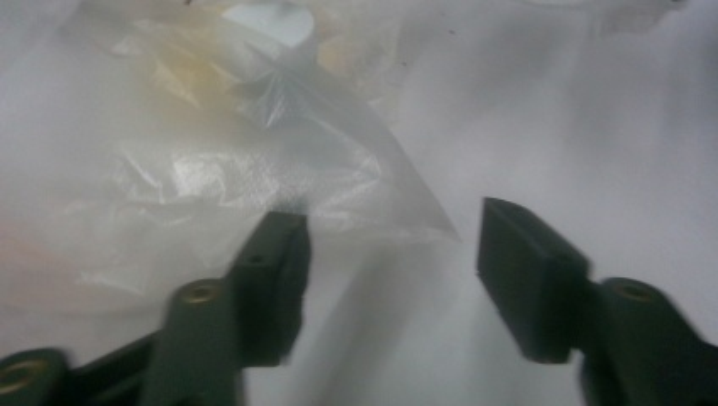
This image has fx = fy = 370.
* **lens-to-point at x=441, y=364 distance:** 5 inches
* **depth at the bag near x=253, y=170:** 7 inches
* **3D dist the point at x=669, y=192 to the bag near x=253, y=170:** 8 inches
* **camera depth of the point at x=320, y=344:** 5 inches
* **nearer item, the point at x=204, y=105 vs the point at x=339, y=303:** the point at x=339, y=303
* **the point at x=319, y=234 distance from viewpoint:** 6 inches
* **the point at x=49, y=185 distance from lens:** 6 inches
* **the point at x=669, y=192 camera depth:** 7 inches
